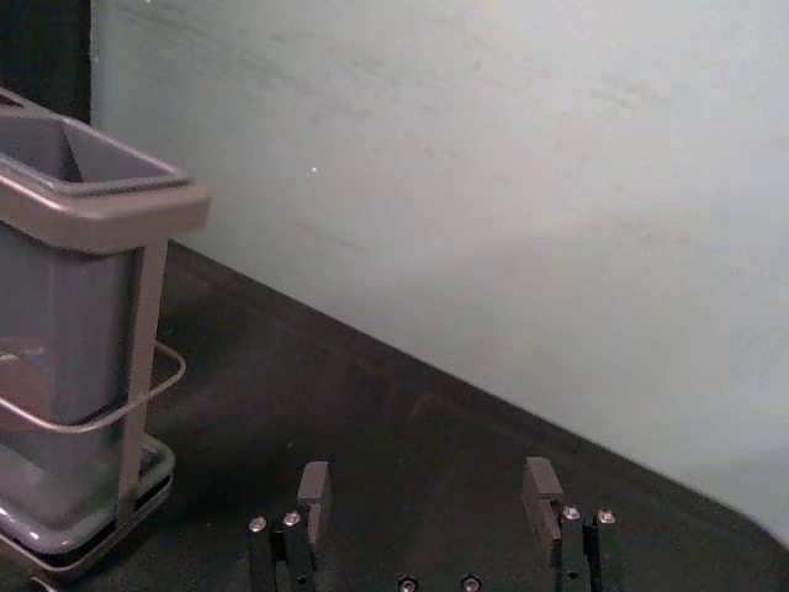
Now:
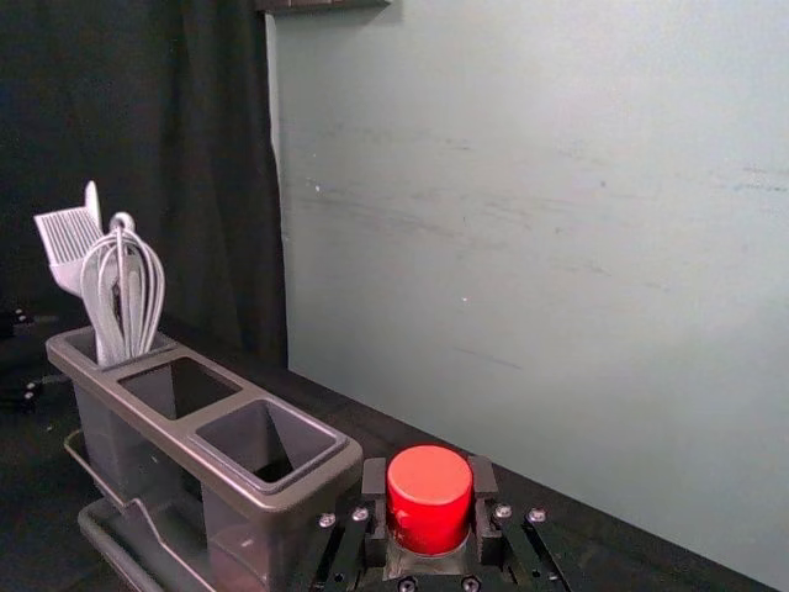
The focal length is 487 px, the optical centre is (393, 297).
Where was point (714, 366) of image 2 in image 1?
[537, 264]
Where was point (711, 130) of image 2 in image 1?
[585, 30]
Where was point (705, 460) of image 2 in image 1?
[512, 349]
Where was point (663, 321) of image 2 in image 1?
[504, 216]
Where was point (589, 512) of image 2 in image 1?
[426, 366]
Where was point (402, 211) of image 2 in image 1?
[256, 52]
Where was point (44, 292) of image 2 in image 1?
out of view
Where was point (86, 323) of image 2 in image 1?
out of view
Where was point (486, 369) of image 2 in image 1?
[325, 248]
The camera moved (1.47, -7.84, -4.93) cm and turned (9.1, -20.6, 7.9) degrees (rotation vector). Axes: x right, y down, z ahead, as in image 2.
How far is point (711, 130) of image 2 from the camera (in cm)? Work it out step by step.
Match in image 1: (585, 30)
Lens distortion: small
Corrected for the turn = (585, 30) rotated by (-9.1, 20.6, -7.9) degrees = (759, 39)
Shift in y = 39 − 130 = -91 px
Pixels from centre = 39 − 297 = -258 px
Depth = (focal length × move down − pixels from centre × move ahead) ÷ shift = (487 × (-7.84) − (-258) × (-4.93)) ÷ (-91) = (-3818.08 − 1271.94) ÷ (-91) = -5090.02 ÷ (-91) = 55.9 cm
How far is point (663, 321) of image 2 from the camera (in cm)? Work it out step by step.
Match in image 1: (504, 216)
Lens distortion: small
Corrected for the turn = (504, 216) rotated by (-9.1, 20.6, -7.9) degrees = (701, 258)
Shift in y = 258 − 321 = -63 px
Pixels from centre = 258 − 297 = -39 px
Depth = (focal length × move down − pixels from centre × move ahead) ÷ shift = (487 × (-7.84) − (-39) × (-4.93)) ÷ (-63) = (-3818.08 − 192.27) ÷ (-63) = -4010.35 ÷ (-63) = 63.7 cm
